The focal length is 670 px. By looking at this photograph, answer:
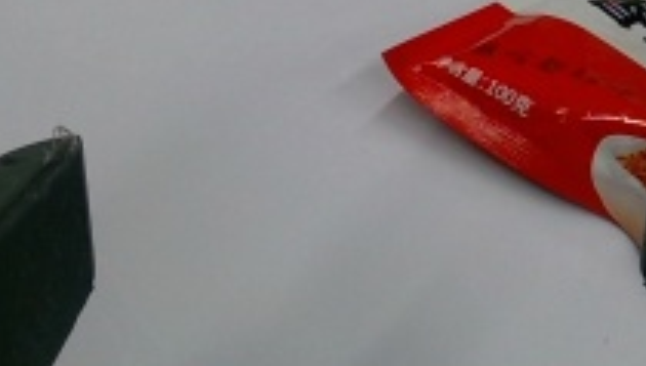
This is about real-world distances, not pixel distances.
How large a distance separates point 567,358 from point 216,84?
148 millimetres

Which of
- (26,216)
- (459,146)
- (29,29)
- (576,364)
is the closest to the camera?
(26,216)

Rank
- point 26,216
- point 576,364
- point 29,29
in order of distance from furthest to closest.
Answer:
point 29,29, point 576,364, point 26,216

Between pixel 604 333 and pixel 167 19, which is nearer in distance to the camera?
pixel 604 333

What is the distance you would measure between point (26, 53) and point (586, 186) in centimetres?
21.4

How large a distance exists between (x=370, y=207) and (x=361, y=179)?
1.1 cm

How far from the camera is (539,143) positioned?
0.208 metres

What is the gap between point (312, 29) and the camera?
0.864ft

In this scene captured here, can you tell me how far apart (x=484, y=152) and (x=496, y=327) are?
0.203 ft

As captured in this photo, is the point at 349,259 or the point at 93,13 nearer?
the point at 349,259

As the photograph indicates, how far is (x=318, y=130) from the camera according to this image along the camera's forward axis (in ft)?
0.766

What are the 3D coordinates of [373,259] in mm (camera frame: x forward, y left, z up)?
(204, -15, -23)

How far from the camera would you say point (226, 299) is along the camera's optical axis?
0.649 feet

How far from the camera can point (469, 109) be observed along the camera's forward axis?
21.7 centimetres

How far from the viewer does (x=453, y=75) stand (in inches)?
8.68

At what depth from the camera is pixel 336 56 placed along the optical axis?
0.254 meters

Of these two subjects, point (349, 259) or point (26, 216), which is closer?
point (26, 216)

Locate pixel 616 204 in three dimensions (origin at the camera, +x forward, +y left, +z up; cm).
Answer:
(20.4, -8.8, -0.6)

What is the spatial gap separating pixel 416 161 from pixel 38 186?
0.520 ft

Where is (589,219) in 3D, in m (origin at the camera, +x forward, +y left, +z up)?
(0.210, -0.081, -0.011)

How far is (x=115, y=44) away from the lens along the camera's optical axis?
263 mm

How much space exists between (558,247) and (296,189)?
3.24 inches

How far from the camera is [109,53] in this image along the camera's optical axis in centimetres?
26.0
